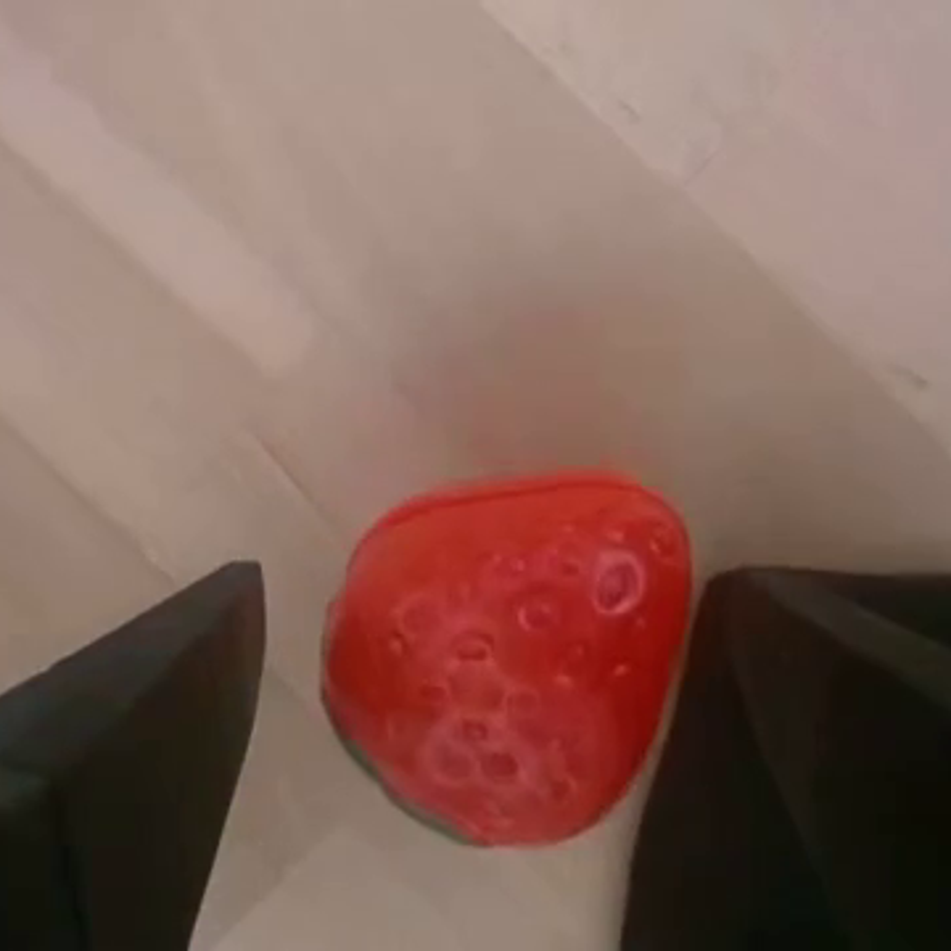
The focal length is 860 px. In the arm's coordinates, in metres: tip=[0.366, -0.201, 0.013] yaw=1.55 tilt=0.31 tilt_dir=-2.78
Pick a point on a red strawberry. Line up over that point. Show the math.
Red strawberry: pixel (505, 651)
Where the gripper would land: (510, 614)
Error right in the picture ≈ 0.000 m
Error up in the picture ≈ -0.001 m
Picture right, in the arm's axes = (cos(yaw), sin(yaw)) = (cos(1.55), sin(1.55)) = (0.021, 1.000)
Picture up, in the arm's axes = (-sin(yaw), cos(yaw)) = (-1.000, 0.021)
Move = error right × picture right + error up × picture up = 0.000 × (0.021, 1.000) + (-0.001) × (-1.000, 0.021) = (0.001, 0.000) m
New position = tip + move = (0.366, -0.201) + (0.001, 0.000) = (0.367, -0.201) m
Distance to move = √(0.001² + 0.000²) = 0.001 m
Lined up to begin with (within 0.02 m)? 0.001 < 0.02, so yes
